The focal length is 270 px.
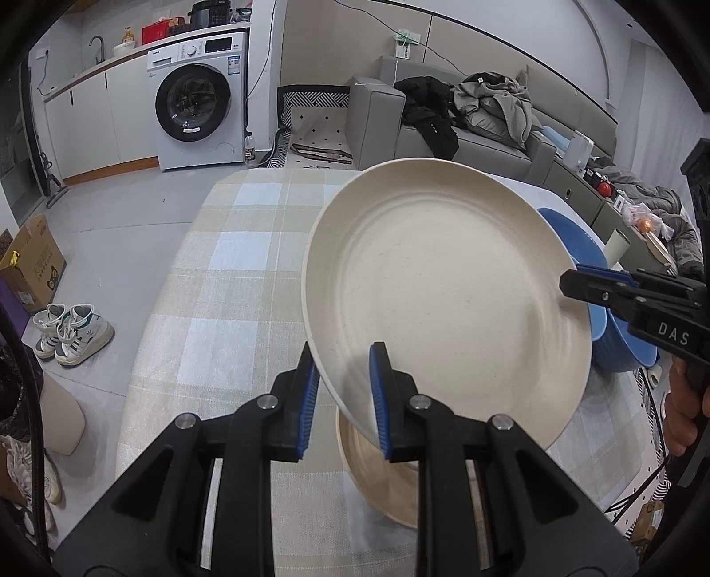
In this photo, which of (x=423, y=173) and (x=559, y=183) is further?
(x=559, y=183)

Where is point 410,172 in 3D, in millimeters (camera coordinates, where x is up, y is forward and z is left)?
(85, 195, -51)

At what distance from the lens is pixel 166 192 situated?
5.240ft

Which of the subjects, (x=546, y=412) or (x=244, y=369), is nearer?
(x=546, y=412)

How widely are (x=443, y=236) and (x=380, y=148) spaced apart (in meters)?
1.76

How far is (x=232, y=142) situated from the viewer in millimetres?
1786

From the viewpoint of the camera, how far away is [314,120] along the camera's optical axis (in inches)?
95.55

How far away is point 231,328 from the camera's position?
32.3 cm

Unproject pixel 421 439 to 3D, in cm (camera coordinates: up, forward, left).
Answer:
(-4.6, 6.7, -2.2)

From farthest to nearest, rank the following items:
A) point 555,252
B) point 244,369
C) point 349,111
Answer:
point 349,111, point 244,369, point 555,252

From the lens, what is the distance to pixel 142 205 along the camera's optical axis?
4.791ft

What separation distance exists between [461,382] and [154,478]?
0.567ft

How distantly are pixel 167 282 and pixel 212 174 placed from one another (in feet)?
6.02

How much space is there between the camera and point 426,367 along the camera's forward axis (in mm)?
161

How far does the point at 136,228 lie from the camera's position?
129.6 centimetres

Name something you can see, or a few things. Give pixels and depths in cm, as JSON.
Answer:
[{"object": "checked cloth", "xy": [231, 284], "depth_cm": 37.3}, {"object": "large cream plate", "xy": [443, 284], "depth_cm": 18.8}]

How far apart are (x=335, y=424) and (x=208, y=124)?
82.94 inches

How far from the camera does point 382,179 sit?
185 mm
